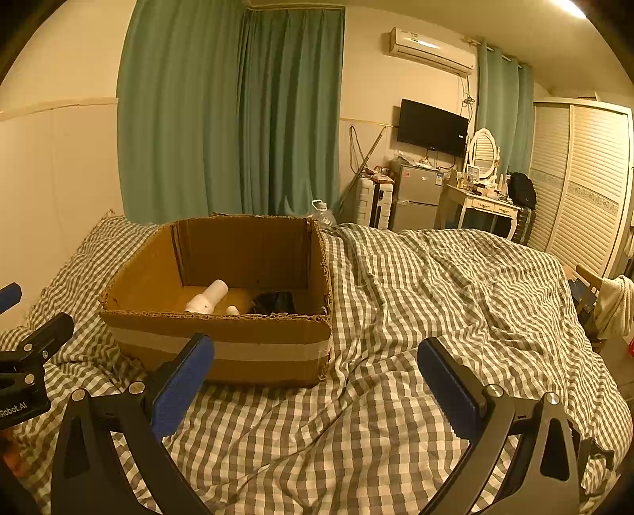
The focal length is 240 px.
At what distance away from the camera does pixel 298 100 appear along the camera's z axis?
6.132ft

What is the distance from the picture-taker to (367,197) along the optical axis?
6.183 feet

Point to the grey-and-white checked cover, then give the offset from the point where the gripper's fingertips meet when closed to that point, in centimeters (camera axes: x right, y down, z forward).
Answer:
[436,317], offset (20.6, 5.3, 25.1)

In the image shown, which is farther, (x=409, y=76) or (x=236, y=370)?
(x=409, y=76)

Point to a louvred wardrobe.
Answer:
(587, 178)

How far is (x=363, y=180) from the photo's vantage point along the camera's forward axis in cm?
185.6

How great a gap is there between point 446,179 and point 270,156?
1.73 m

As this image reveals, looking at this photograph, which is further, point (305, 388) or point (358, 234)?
point (358, 234)

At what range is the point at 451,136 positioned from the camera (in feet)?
6.20

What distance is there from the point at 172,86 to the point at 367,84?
171.4 cm

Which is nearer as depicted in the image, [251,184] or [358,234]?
[358,234]

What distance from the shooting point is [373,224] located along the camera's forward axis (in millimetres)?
1990

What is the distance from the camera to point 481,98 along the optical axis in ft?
5.42

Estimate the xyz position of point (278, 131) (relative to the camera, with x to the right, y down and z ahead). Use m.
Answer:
(-0.352, -1.265, 2.041)

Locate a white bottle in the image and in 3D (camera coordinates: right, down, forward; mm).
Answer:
(208, 299), at (-182, 57, 384)

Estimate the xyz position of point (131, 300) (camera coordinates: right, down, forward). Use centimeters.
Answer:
(-25.5, 4.8, 26.6)

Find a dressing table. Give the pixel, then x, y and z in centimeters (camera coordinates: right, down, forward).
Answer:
(484,207), at (152.1, -52.7, 179.2)

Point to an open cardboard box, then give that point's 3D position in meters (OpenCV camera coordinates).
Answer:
[238, 353], at (-0.081, 0.091, 0.236)

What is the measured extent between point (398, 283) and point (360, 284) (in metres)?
0.08

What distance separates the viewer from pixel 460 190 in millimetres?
1855

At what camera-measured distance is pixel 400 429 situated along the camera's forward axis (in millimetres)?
190

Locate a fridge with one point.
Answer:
(416, 195)

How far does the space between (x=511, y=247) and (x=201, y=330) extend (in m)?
0.78
